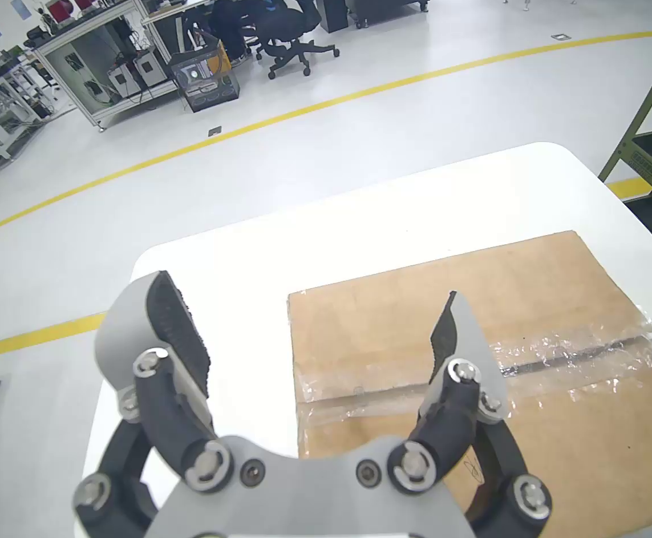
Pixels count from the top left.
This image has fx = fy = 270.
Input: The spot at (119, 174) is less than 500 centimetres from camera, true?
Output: Yes.
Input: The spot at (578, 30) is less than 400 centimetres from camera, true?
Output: Yes.
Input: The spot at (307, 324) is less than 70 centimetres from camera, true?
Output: Yes.
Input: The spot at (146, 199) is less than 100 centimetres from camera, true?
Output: No.
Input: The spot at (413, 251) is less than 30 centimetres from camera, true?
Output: No.
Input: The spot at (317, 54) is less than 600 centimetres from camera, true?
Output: Yes.
